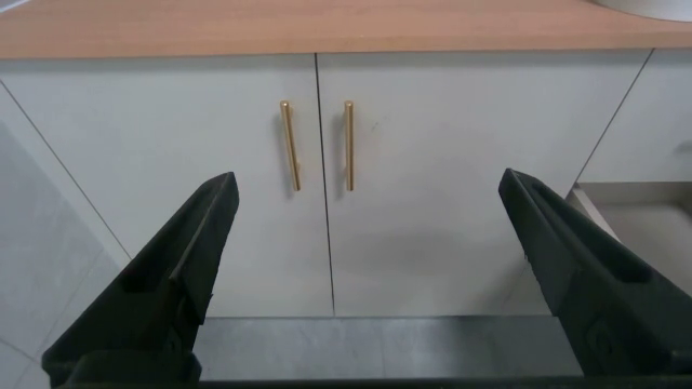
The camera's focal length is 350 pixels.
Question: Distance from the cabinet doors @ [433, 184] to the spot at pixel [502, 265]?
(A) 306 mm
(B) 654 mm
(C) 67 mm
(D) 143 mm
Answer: A

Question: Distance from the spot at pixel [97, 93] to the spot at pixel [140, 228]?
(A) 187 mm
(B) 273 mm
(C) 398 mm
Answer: B

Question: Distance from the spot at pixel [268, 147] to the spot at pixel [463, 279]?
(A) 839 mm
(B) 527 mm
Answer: B

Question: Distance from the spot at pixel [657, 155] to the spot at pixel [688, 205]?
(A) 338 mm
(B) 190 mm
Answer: A

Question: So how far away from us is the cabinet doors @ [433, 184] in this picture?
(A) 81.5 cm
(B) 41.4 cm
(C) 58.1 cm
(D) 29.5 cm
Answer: C

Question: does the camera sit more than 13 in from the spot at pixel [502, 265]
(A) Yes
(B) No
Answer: A

